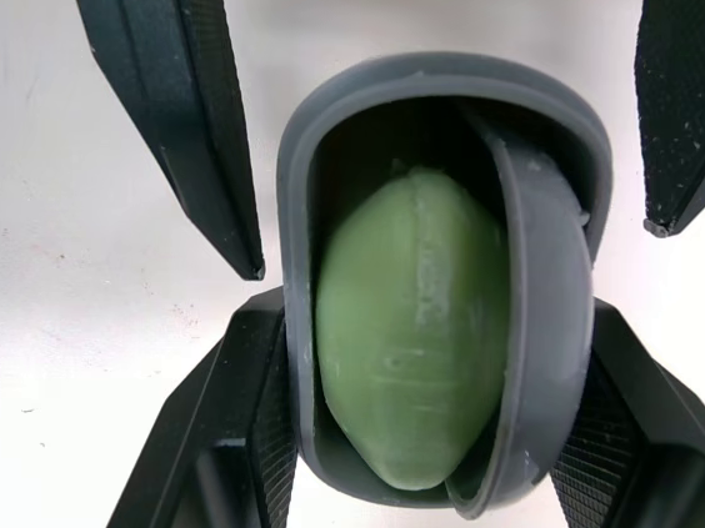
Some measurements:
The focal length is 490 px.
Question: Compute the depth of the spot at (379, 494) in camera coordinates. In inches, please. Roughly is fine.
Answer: Close to 3 in.

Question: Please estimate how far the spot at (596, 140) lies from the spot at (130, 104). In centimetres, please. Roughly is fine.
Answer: ~7 cm

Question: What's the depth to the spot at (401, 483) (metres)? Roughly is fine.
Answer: The spot at (401, 483) sits about 0.07 m away.

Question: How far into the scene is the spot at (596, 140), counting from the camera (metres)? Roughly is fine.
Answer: Around 0.08 m.

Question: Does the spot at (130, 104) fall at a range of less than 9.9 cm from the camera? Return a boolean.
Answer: true

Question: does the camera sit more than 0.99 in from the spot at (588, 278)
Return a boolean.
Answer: true

